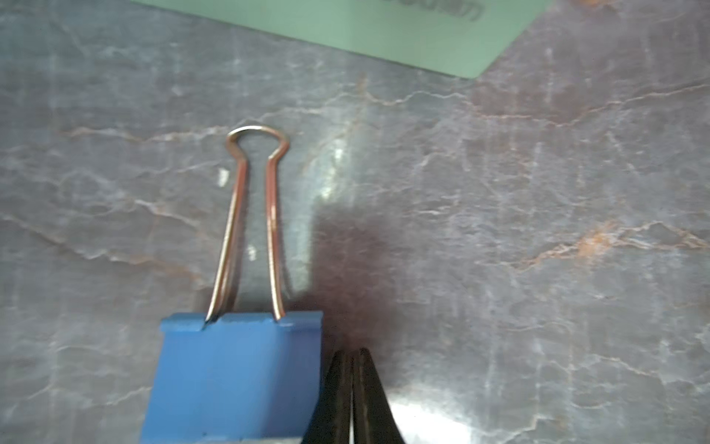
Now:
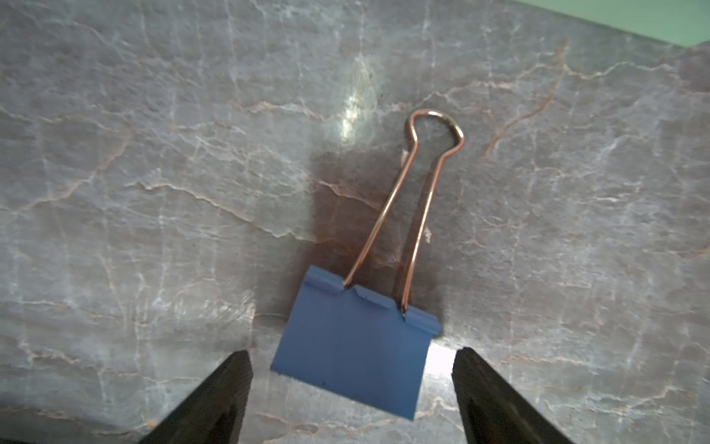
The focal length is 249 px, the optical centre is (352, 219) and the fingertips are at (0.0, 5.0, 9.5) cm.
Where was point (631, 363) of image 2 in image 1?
[490, 389]
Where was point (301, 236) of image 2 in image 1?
[116, 257]
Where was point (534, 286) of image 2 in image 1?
[369, 304]
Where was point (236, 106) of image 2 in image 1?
[53, 131]
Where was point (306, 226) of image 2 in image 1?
[122, 247]
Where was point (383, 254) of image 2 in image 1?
[205, 274]
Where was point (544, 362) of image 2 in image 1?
[395, 392]
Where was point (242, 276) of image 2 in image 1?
[47, 303]
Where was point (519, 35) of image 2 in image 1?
[322, 70]
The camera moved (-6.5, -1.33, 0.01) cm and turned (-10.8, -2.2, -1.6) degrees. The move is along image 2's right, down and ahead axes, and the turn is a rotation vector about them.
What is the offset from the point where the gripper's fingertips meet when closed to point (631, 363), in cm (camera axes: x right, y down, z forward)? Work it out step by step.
Match in image 1: (490, 389)
Lens distortion: small
With the camera's turn undone = (490, 389) rotated by (10.8, 2.2, 1.6) degrees = (484, 333)
Parallax in x = 484 - 631 = -147 px
Pixels from centre = 484 - 352 = 132 px
Depth = (focal length * move right - pixels from centre * move ahead) / parallax = (249 * (-6.5) - 132 * 0.01) / (-147) = (-1618.5 - 1.32) / (-147) = -1619.82 / (-147) = 11.0 cm
Right of the camera: about 12.4 cm
Down from the camera: about 6.0 cm
Offset = (right, down, depth) - fingertips = (12.4, 6.0, 11.0) - (0.0, 5.0, 9.5) = (12.4, 1.0, 1.5) cm
Is that point where the fingertips would close? no
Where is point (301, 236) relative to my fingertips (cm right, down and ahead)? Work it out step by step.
Match in image 1: (116, 257)
Lens distortion: small
With the camera's turn undone = (116, 257) rotated by (10.8, 2.2, 1.6) degrees = (135, 203)
Parallax in x = 135 - 301 = -166 px
Pixels from centre = 135 - 352 = -217 px
Depth = (focal length * move right - pixels from centre * move ahead) / parallax = (249 * (-6.5) - (-217) * 0.01) / (-166) = (-1618.5 - (-2.17)) / (-166) = -1616.33 / (-166) = 9.7 cm
Right of the camera = (x - centre x) * depth / focal length = (301 - 352) * 9.7 / 249 = -2.0 cm
Down from the camera = (y - centre y) * depth / focal length = (236 - 219) * 9.7 / 249 = 0.7 cm
Offset = (right, down, depth) - fingertips = (-2.0, 0.7, 9.7) - (0.0, 5.0, 9.5) = (-2.0, -4.3, 0.2) cm
Is that point where the fingertips would close? no
